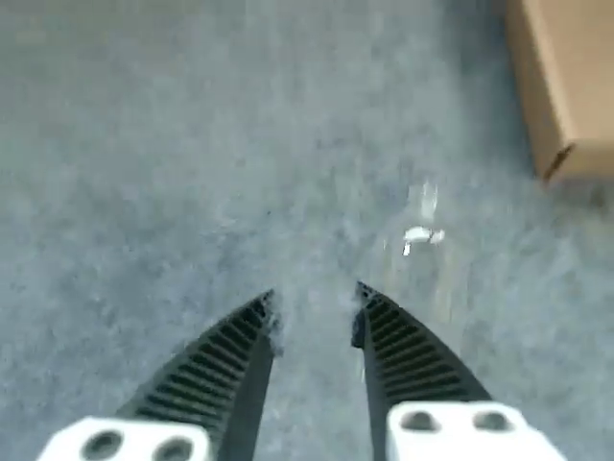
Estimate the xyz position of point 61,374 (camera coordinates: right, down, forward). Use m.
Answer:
(-0.136, 0.081, 0.243)

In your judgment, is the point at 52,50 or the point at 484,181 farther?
the point at 52,50

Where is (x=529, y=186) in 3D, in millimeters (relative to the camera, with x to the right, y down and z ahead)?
(103, -20, 200)

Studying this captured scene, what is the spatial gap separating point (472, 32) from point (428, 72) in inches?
1.20

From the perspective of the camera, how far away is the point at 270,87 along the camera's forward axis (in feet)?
0.81

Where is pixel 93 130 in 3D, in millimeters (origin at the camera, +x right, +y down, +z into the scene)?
(-133, -62, 272)

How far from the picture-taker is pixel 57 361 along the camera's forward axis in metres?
0.24

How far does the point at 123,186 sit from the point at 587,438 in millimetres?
262

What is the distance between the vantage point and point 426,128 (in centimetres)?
21.9

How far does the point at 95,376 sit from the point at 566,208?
0.825 feet

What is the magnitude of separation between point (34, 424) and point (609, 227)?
12.18 inches

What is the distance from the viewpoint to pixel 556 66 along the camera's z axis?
0.17m

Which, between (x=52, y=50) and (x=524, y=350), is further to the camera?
(x=52, y=50)

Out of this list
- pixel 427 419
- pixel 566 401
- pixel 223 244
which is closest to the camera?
pixel 427 419

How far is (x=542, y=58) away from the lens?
18.0 centimetres

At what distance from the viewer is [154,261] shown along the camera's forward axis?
9.50 inches

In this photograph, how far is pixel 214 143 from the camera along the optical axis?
0.25m

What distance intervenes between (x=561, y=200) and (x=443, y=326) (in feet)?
0.26

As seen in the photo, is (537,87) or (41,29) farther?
(41,29)

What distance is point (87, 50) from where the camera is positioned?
28.8cm

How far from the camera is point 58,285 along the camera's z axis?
25.4 cm

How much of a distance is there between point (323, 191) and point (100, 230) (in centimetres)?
13.5

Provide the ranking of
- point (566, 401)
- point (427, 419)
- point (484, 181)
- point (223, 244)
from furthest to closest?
point (223, 244)
point (484, 181)
point (566, 401)
point (427, 419)
